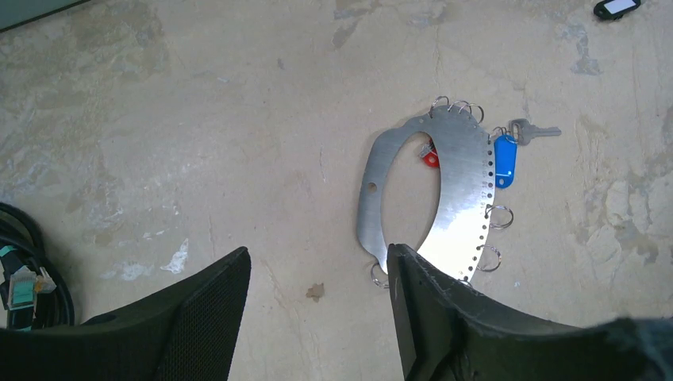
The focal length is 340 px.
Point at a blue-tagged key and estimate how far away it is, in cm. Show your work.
Position in the image: (505, 142)
Endpoints: (505, 134), (505, 187)
Span in the image = 187 − 134 = 53 px
Physical span ≈ 4.9 cm
Depth = focal length × physical span ÷ span in the image = 340 × 4.9 ÷ 53 = 31.4 cm
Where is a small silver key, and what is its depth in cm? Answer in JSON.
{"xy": [526, 131], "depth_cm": 32.1}
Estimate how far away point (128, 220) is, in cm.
28.0
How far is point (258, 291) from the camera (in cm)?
28.3
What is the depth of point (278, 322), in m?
0.28
